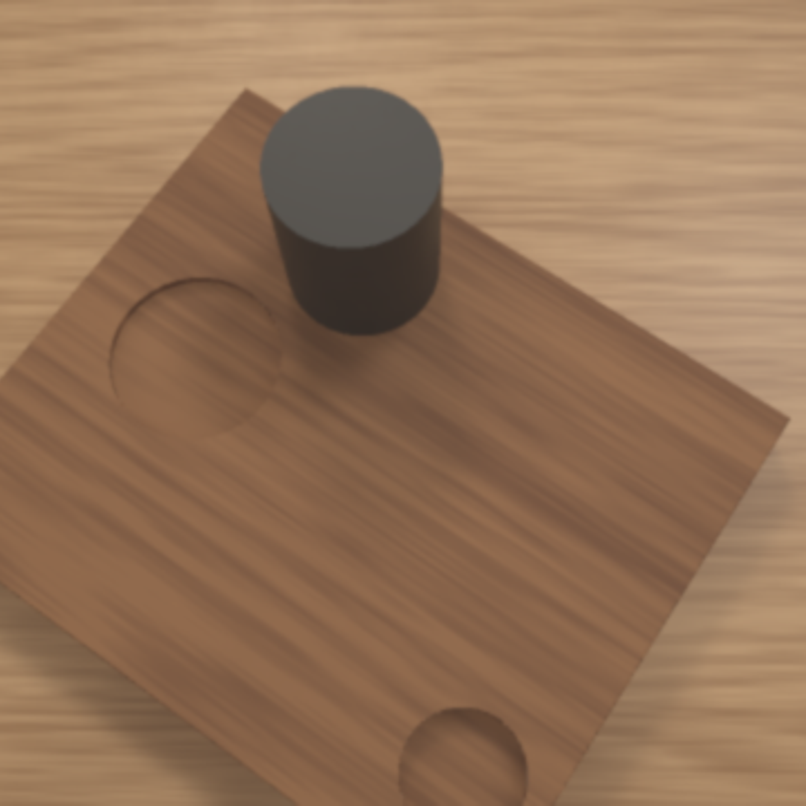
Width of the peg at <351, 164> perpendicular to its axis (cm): 4.4 cm
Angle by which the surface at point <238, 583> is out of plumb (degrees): 90°
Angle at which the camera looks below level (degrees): 72°
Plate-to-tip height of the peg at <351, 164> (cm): 5.7 cm
